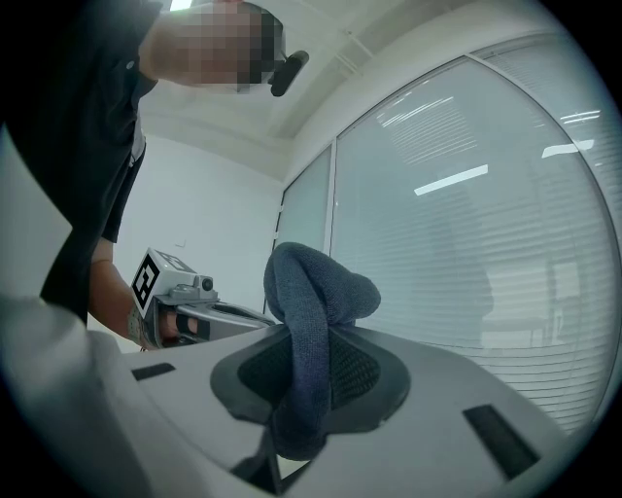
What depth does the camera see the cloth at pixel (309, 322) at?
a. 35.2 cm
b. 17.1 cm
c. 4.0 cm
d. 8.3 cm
d
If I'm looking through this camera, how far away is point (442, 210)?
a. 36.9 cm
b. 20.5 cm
a
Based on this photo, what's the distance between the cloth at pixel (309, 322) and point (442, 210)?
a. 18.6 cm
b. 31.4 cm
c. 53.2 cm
c
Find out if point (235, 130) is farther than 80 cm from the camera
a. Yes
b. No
a
